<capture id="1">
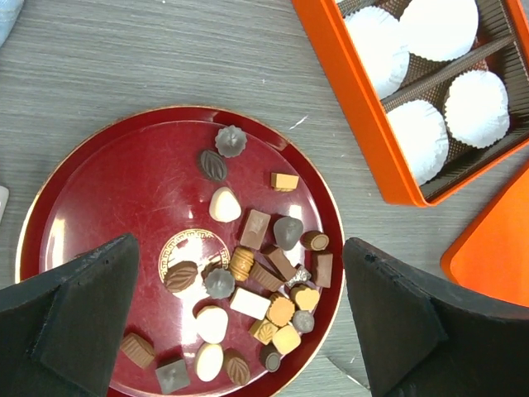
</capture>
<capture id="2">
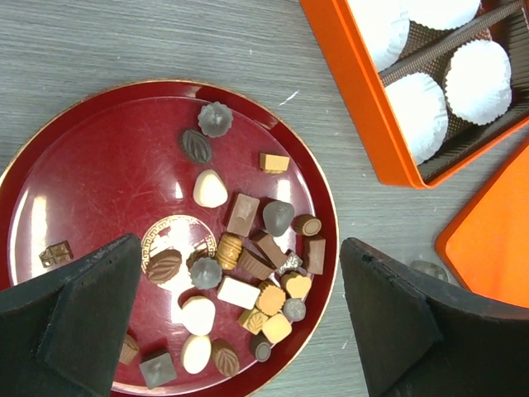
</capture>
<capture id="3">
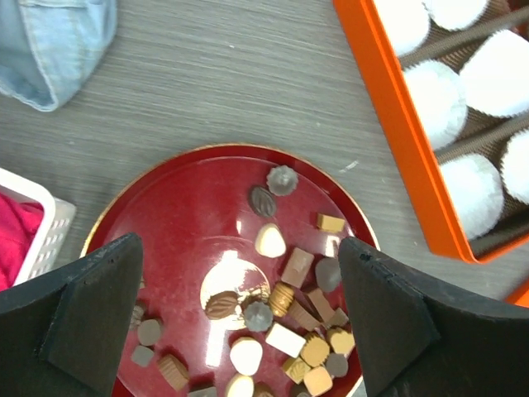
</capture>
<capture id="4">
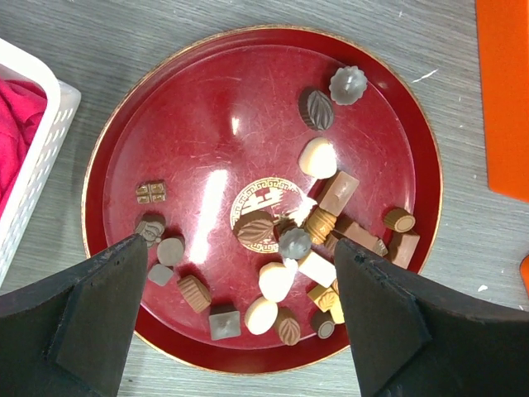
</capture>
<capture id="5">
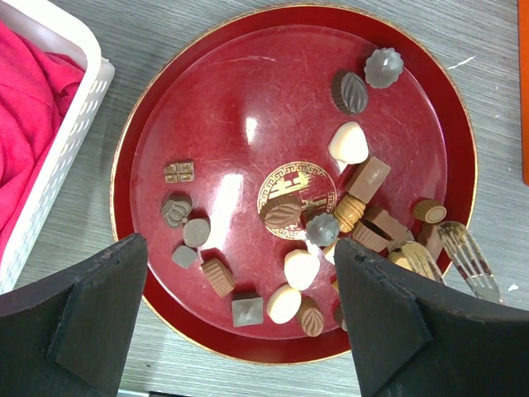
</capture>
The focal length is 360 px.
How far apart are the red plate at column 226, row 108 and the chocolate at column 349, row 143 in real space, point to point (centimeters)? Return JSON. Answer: {"result_cm": 10}
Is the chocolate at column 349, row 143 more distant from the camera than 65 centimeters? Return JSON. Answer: {"result": false}
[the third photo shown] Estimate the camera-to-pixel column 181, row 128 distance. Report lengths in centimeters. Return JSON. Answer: {"result_cm": 36}
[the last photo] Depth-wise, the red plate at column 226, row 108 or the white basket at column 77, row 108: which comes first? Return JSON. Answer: {"result": "white basket"}
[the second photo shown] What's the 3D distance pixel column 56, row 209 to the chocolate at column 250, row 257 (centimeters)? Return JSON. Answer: {"result_cm": 17}
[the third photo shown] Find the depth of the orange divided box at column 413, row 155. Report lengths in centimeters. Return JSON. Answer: {"result_cm": 36}
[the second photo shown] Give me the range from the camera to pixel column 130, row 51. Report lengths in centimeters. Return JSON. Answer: {"result_cm": 30}
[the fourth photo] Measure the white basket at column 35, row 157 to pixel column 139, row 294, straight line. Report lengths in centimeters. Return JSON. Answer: {"result_cm": 11}
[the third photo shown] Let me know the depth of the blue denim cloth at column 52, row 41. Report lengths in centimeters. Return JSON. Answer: {"result_cm": 30}
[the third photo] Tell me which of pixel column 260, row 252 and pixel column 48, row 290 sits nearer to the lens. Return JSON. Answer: {"result": "pixel column 48, row 290"}
